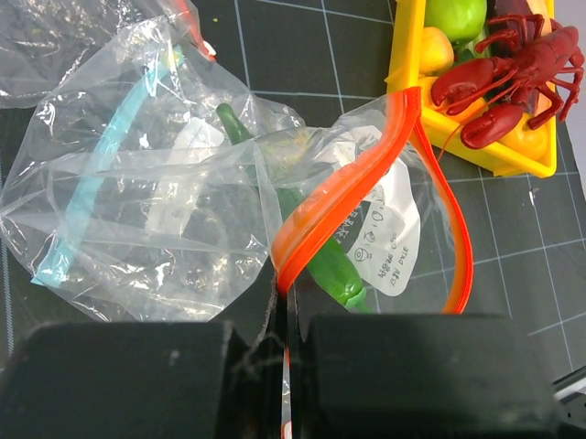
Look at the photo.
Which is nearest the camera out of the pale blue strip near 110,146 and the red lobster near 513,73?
the pale blue strip
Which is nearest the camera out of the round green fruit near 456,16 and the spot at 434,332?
the spot at 434,332
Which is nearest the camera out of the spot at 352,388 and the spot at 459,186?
the spot at 352,388
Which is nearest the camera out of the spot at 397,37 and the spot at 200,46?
the spot at 200,46
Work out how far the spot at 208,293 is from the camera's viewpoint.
~28cm
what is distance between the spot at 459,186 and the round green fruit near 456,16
~20cm
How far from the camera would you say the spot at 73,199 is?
~27cm
